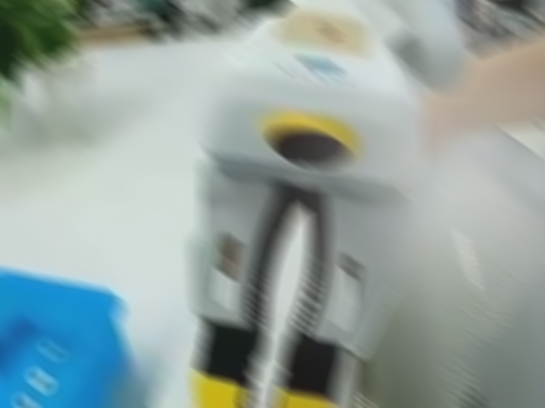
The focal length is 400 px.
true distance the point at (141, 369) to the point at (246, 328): 141 mm
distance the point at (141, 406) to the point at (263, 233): 154 mm
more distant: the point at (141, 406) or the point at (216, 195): the point at (141, 406)
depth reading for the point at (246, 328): 142 mm
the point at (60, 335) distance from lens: 251 mm
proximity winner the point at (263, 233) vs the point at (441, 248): the point at (263, 233)
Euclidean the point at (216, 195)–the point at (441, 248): 203 mm
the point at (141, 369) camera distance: 240 mm
